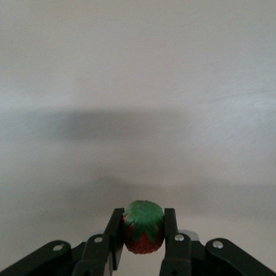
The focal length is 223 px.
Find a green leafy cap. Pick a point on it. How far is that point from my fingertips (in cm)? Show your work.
Where the fingertips would meet: at (144, 220), depth: about 16.4 cm
Green leafy cap: at (143, 227), depth: about 13.3 cm
Forward = object depth - fingertip depth = 13.3 - 16.4 = -3.1 cm
Right of the fingertips: about 0.2 cm
Down from the fingertips: about -0.6 cm
Distance = sqrt(forward^2 + right^2 + down^2) = sqrt((-3.1)^2 + 0.2^2 + (-0.6)^2) = 3.2 cm
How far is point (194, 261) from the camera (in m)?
0.10
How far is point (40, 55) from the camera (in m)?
0.21
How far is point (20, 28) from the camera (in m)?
0.21
